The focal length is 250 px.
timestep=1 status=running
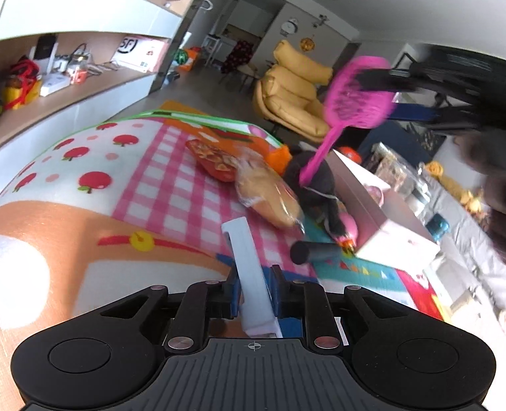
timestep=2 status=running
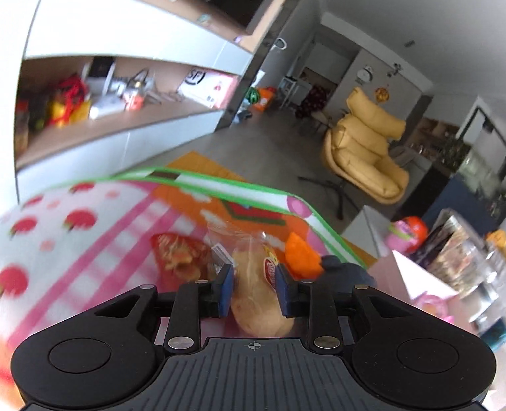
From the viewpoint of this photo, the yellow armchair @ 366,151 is 77.7 in away.
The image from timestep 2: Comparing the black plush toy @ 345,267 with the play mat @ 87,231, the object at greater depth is the black plush toy.
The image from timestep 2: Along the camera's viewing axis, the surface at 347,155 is 64.2 in out.
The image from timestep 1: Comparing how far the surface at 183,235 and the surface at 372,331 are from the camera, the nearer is the surface at 372,331.
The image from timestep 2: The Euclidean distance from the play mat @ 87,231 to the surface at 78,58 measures 39.1 in.
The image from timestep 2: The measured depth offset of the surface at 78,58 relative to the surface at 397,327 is 24.7 in.
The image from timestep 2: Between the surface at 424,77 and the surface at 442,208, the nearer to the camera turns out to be the surface at 442,208.
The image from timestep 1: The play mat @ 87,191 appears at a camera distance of 6.5 in.
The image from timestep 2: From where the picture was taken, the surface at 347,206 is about 83.6 in away.
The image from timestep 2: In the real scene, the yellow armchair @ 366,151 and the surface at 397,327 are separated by 86.3 in, point to point.
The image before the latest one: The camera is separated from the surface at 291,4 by 159.6 in.
